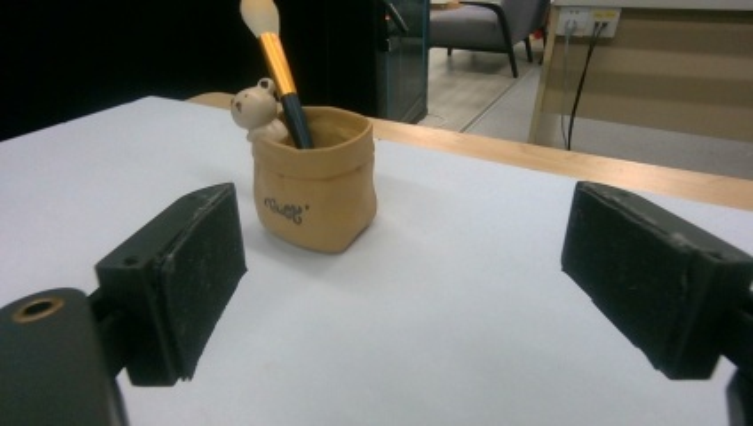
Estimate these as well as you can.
the small tan cup measured width (mm):
77
camera depth of the small tan cup (mm):
233
